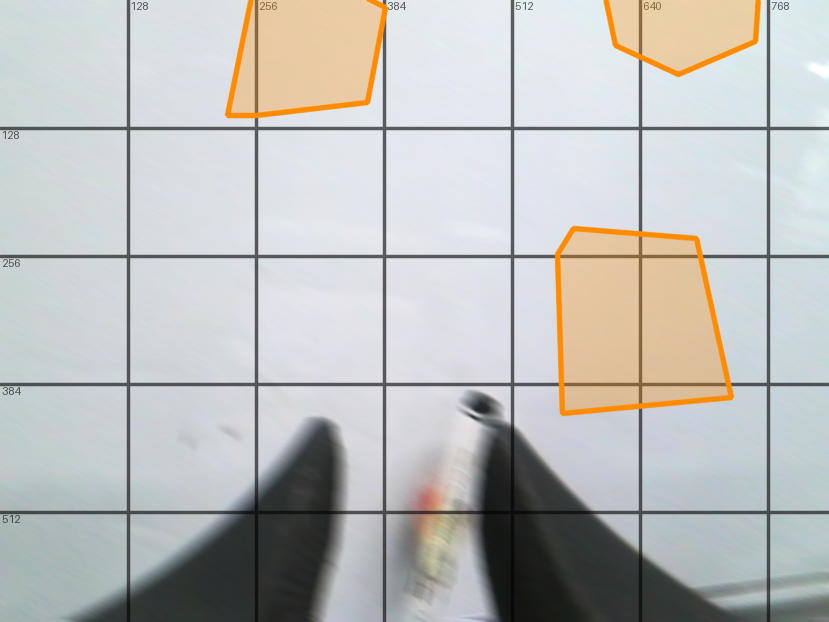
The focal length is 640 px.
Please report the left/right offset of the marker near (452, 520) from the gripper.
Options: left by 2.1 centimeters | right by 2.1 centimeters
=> right by 2.1 centimeters
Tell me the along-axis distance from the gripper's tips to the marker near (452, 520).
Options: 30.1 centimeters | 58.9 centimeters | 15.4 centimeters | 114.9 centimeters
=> 15.4 centimeters
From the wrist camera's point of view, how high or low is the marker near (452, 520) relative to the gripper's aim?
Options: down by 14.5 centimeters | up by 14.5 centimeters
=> down by 14.5 centimeters
